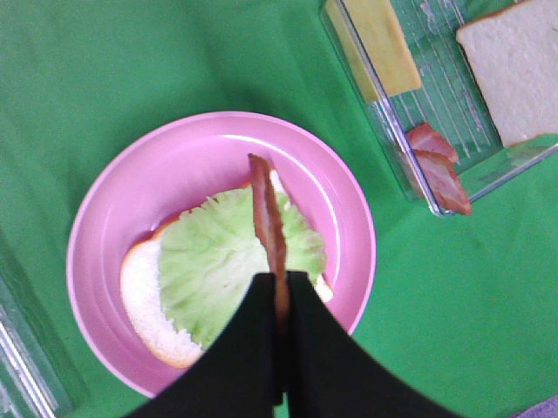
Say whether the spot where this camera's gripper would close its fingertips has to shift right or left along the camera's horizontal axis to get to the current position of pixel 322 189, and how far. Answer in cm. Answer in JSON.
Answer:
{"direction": "right", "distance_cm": 3.4}

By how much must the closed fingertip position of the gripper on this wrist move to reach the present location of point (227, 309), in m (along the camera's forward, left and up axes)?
(0.179, 0.034, -0.052)

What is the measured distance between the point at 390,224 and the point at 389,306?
0.224 ft

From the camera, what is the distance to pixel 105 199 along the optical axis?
285 millimetres

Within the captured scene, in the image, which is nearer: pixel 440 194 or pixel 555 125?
pixel 440 194

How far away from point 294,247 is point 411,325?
13.3 cm

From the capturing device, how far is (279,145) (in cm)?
31.4

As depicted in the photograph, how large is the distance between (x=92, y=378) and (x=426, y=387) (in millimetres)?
266

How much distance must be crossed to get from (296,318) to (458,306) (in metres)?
0.33

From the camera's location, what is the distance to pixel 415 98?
13.86 inches

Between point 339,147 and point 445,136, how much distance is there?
3.68 inches

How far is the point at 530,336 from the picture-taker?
387 millimetres

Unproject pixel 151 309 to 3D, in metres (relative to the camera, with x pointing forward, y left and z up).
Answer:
(0.290, 0.084, -0.080)

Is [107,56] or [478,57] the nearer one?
[107,56]

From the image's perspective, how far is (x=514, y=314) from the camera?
38.2cm

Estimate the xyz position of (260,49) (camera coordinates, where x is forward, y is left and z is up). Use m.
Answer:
(0.324, 0.013, 0.106)

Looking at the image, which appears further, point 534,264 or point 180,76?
point 534,264

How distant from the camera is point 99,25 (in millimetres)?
301

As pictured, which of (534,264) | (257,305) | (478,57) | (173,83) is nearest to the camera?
(257,305)

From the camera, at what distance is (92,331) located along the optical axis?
0.923 ft

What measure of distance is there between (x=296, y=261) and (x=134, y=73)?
17.7 cm

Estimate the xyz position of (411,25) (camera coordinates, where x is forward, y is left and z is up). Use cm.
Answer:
(34.8, -10.7, 13.2)

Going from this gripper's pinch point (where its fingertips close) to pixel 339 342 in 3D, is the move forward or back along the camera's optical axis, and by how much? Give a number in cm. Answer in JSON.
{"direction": "back", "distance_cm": 3.9}

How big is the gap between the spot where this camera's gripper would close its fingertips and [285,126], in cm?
19.0

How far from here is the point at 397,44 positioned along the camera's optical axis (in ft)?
0.85

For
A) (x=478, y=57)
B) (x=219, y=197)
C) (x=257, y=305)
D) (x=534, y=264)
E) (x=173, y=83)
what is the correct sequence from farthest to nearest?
(x=534, y=264), (x=478, y=57), (x=173, y=83), (x=219, y=197), (x=257, y=305)

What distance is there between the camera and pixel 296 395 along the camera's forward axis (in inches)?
3.24
